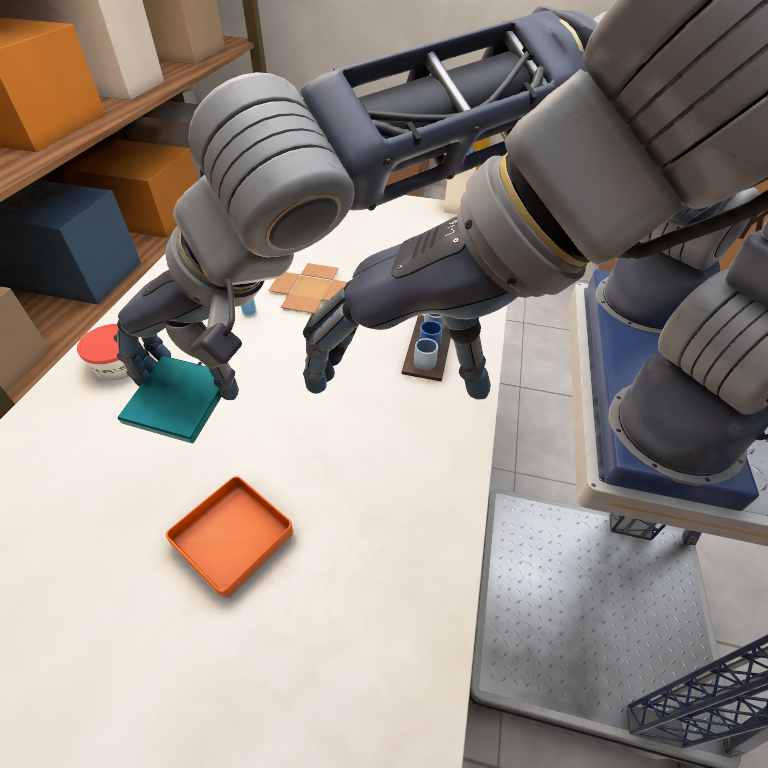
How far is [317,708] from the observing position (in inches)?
22.48

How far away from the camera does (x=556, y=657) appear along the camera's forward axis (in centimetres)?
123.6

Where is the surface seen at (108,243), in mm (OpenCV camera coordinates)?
(-963, -491, 1694)

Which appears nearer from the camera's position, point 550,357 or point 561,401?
point 561,401

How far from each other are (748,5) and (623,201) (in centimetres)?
5.9

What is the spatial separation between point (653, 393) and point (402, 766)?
508 millimetres

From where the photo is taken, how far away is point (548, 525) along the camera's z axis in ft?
4.867

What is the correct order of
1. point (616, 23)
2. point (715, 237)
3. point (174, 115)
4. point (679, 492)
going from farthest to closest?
point (174, 115) → point (715, 237) → point (679, 492) → point (616, 23)

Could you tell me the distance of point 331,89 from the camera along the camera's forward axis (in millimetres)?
266

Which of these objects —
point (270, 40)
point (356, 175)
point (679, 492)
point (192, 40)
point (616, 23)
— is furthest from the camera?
point (270, 40)

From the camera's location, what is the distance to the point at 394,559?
695 mm

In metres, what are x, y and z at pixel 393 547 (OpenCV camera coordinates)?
(0.014, 0.239, 0.707)

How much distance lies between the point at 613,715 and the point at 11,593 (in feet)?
4.159

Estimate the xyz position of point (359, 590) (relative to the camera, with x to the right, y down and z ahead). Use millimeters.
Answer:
(-34, 283, 664)

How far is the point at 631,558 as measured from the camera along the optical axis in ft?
4.652

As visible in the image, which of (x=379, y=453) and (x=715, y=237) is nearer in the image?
(x=715, y=237)

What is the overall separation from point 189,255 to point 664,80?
0.266 meters

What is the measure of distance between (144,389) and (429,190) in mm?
3299

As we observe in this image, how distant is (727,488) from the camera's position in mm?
559

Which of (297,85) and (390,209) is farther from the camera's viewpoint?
(297,85)

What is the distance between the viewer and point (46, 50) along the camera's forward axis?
4.395 ft

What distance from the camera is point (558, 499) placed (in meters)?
1.749

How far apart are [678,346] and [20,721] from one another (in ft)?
2.770
